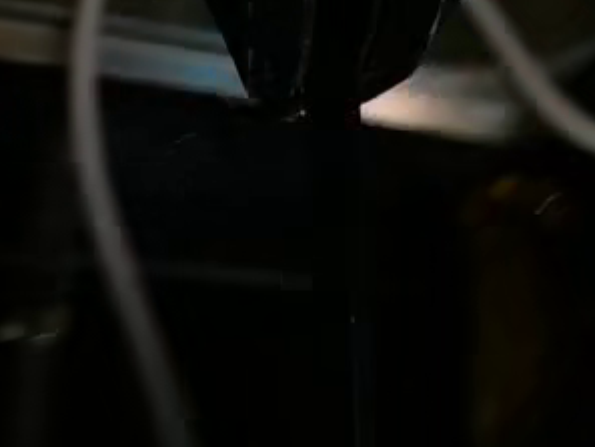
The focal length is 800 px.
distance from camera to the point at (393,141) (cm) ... 41
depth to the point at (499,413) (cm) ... 43
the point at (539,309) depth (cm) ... 44
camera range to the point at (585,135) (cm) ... 38
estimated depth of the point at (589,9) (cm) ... 37
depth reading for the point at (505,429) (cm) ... 43
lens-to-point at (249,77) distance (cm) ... 9
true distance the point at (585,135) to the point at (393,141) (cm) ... 9
